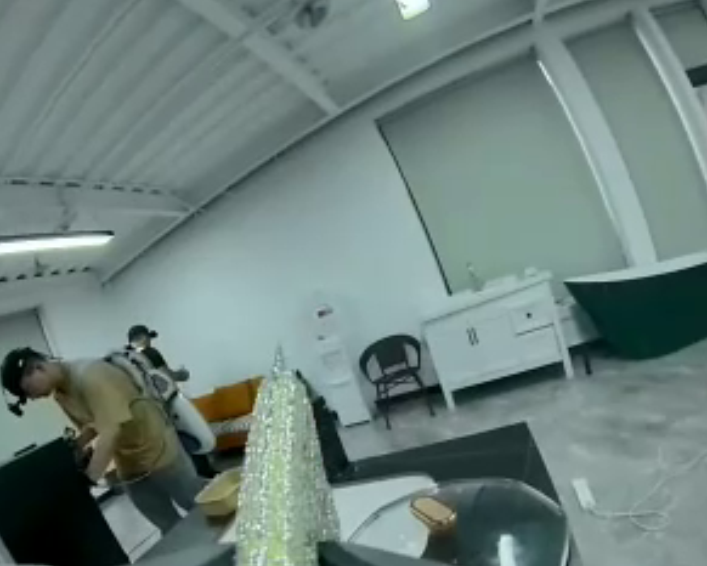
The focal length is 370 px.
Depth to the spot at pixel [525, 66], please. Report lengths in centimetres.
315.3 centimetres

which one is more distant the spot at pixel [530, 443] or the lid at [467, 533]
the spot at pixel [530, 443]

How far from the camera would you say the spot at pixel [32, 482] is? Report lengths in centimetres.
76.2 centimetres

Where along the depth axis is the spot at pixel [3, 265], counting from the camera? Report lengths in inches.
115.6 inches

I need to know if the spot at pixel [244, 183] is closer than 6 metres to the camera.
yes

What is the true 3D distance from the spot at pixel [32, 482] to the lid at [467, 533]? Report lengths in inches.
49.3 inches

